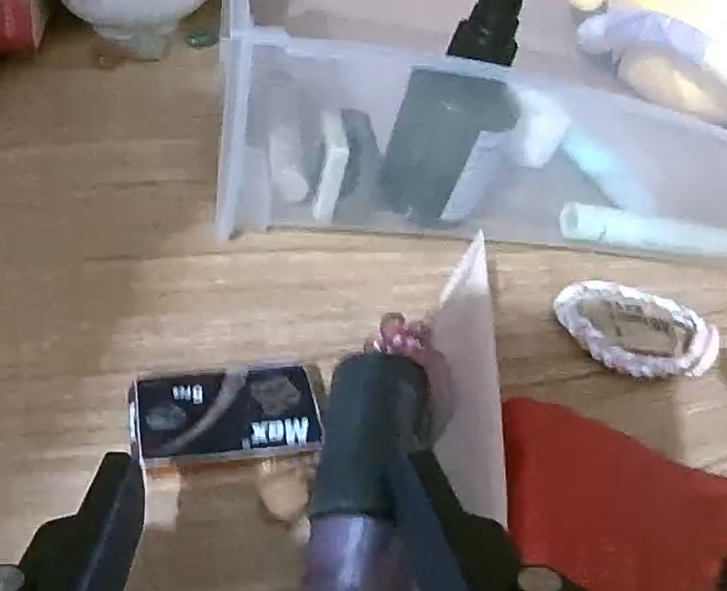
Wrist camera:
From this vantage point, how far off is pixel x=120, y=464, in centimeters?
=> 9.9
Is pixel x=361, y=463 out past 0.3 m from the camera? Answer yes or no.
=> No.
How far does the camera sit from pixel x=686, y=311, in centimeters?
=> 21.7
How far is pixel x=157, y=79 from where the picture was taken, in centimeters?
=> 26.1
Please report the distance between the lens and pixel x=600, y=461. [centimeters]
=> 14.3
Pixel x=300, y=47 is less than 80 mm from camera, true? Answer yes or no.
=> No.
